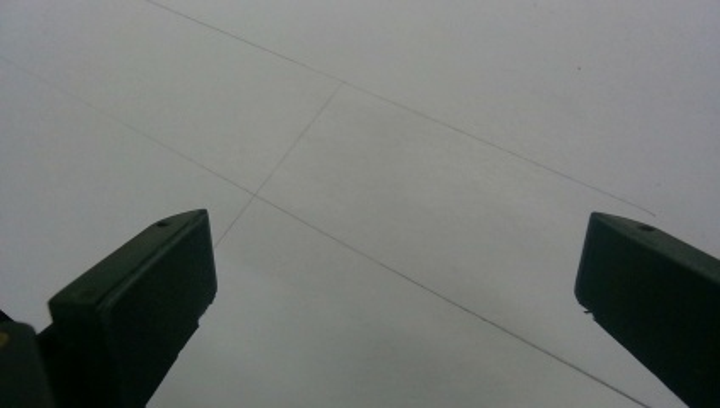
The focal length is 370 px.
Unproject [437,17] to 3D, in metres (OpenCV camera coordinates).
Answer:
(0.055, -0.132, 0.261)

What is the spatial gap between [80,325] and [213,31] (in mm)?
253

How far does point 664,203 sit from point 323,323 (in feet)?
0.622

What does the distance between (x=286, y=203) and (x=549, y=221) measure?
13.9 cm

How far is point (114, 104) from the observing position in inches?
9.09

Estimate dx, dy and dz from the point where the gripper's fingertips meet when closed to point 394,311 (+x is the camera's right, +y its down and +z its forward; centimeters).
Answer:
(0.8, 4.4, 6.1)

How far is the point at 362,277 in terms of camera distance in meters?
0.180

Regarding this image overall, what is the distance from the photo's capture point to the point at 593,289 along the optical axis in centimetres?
8.5

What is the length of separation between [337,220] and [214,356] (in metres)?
0.085

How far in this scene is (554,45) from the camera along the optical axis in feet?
0.811

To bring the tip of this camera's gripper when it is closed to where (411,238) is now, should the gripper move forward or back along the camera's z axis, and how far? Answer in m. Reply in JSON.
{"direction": "forward", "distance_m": 0.076}

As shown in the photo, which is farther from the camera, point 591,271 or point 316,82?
point 316,82

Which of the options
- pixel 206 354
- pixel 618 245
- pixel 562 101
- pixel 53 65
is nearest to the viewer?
pixel 618 245

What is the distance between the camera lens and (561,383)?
6.26 inches

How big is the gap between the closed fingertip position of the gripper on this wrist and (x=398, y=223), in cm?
8.1

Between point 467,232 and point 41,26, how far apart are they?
1.067ft

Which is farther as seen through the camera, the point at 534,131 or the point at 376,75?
the point at 376,75

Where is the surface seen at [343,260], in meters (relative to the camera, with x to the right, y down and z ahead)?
(-0.008, 0.029, 0.184)

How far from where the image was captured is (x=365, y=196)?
0.655ft

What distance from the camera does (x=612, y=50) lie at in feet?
0.802

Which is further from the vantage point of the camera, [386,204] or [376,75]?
[376,75]

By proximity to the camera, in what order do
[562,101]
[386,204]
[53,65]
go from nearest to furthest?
[386,204] → [562,101] → [53,65]

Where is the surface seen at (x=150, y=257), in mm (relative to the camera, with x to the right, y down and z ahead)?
(-39, 10, 69)

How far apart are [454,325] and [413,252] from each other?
0.039m

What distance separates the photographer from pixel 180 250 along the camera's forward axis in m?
0.079

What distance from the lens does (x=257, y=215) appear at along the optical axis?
19.6cm

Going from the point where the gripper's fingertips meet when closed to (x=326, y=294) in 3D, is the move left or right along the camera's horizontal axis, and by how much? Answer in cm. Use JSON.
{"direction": "left", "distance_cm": 2.4}
